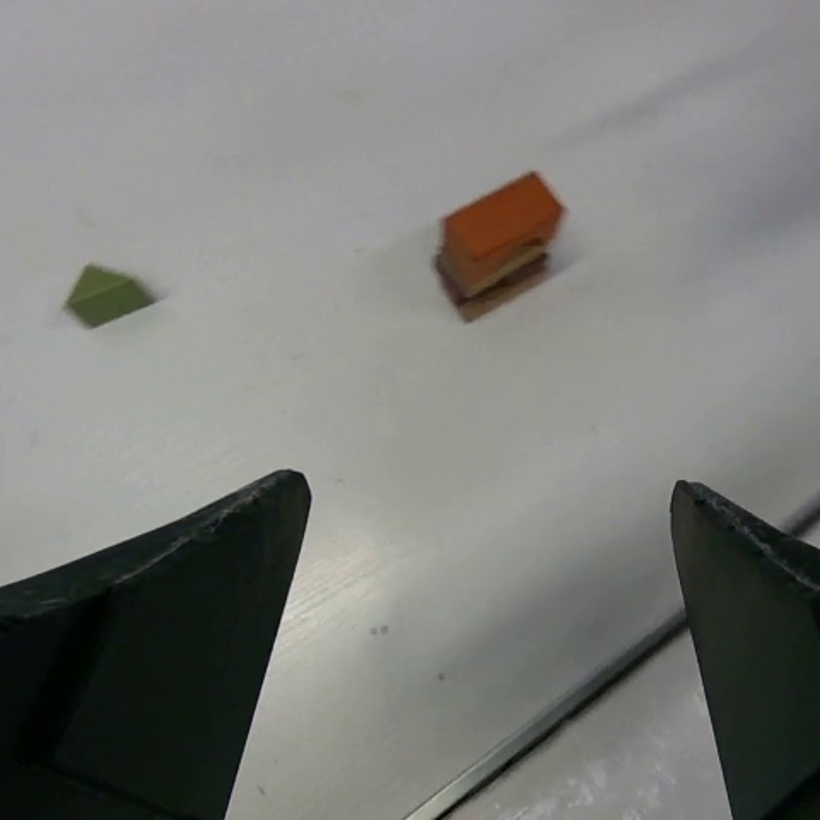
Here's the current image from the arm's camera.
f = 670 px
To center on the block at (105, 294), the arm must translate left.
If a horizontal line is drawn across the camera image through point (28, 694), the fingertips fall above it.
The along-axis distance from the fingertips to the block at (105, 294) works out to 19 centimeters.
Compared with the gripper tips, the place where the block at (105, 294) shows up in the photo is higher.
